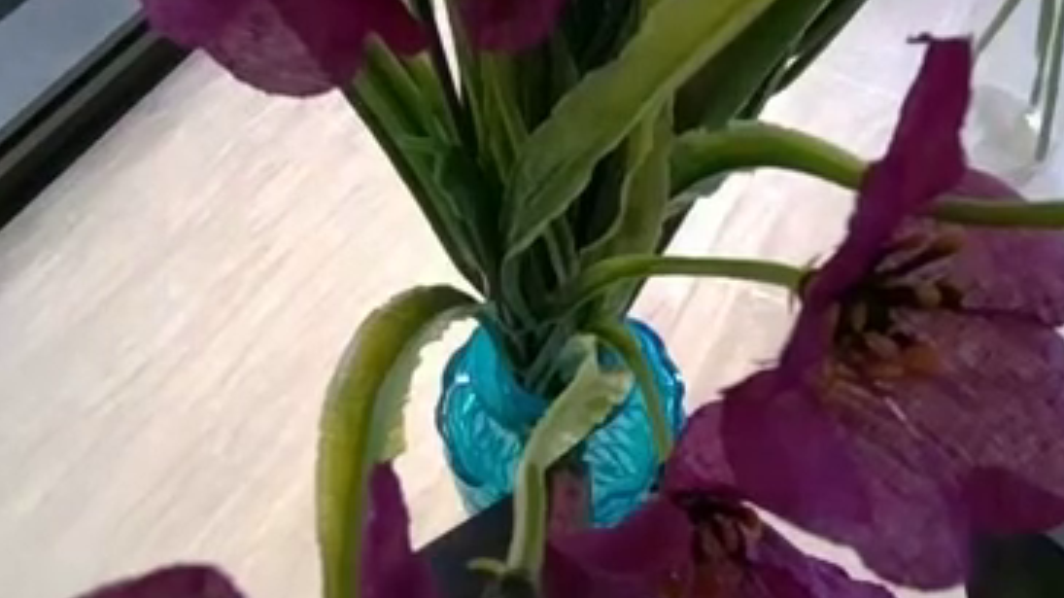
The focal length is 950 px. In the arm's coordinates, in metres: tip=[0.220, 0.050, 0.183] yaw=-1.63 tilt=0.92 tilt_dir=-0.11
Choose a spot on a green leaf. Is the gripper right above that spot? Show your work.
Green leaf: at (543, 179)
Going straight down, the gripper lands at: (761, 509)
Error right in the image ≈ -0.025 m
Error up in the image ≈ 0.024 m
Image right, in the arm's axes = (cos(yaw), sin(yaw)) = (cos(-1.63), sin(-1.63)) = (-0.059, -0.998)
Image up, in the arm's axes = (-sin(yaw), cos(yaw)) = (0.998, -0.059)
Move = error right * image right + error up * image up = -0.025 * (-0.059, -0.998) + 0.024 * (0.998, -0.059) = (0.025, 0.024) m
Goal = tip + move = (0.220, 0.050) + (0.025, 0.024) = (0.245, 0.074) m
Distance to move = sqrt(0.025^2 + 0.024^2) = 0.035 m
Lined up (within 0.02 m)? 0.035 >= 0.02, so no
